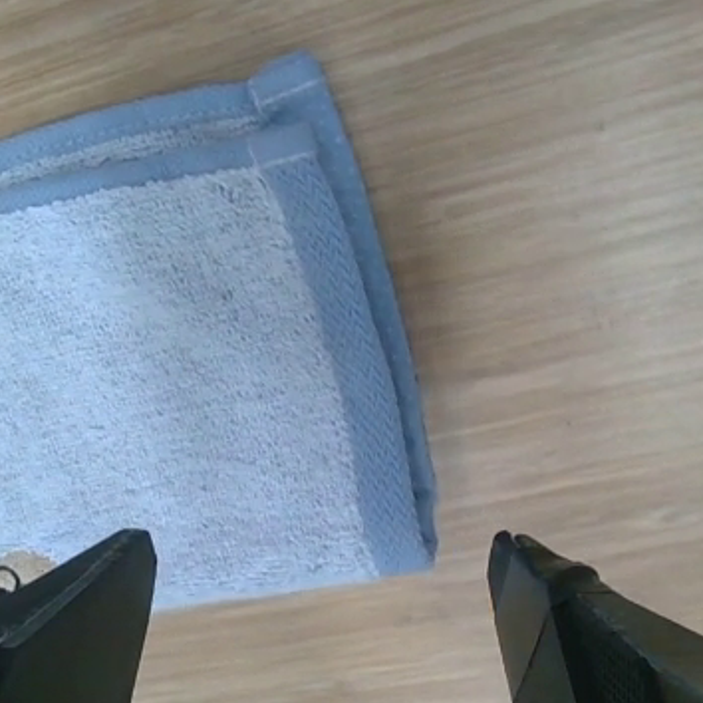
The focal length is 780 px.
Q1. If the hand keeps moving straight where it points, how far until the fingertips are level with the light blue towel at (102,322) in inches? Reply in plain English.
A1. Something like 2.8 inches.

Q2. is the light blue towel left of the jaws
A2. yes

